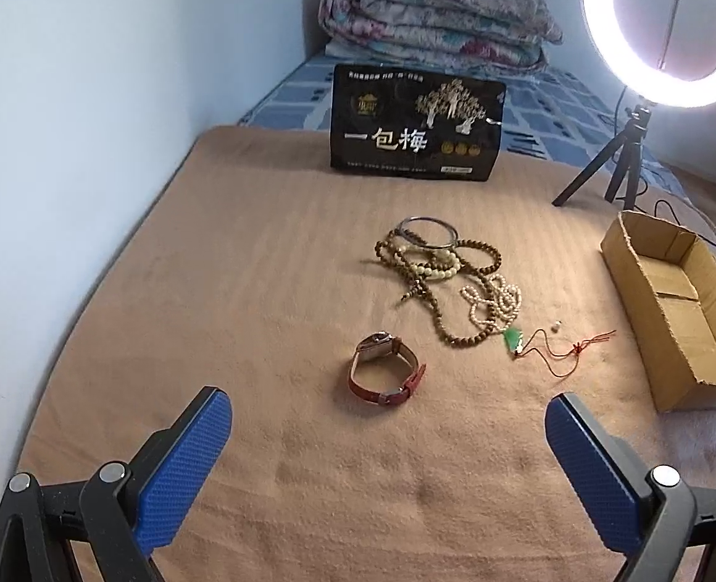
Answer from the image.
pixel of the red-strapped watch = (x=386, y=375)
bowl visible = No.
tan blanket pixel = (x=321, y=513)
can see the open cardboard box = Yes.
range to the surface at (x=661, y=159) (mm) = 1470
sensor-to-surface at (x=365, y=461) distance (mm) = 265
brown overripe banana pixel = Not in frame.
